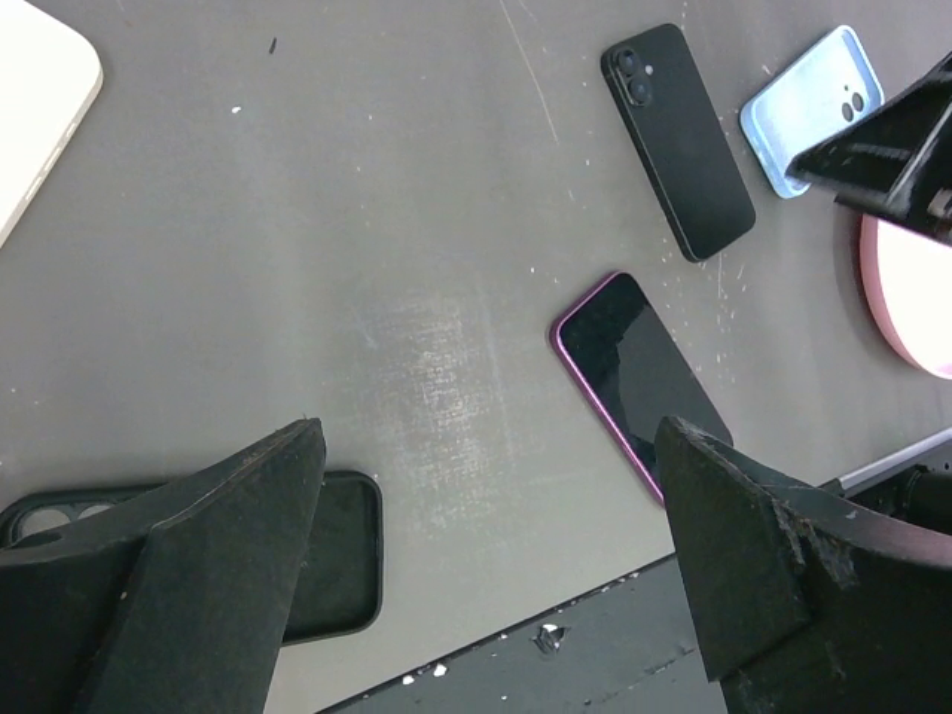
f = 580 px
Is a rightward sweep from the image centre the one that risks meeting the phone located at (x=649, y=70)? Yes.
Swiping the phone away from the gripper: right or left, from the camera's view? Right.
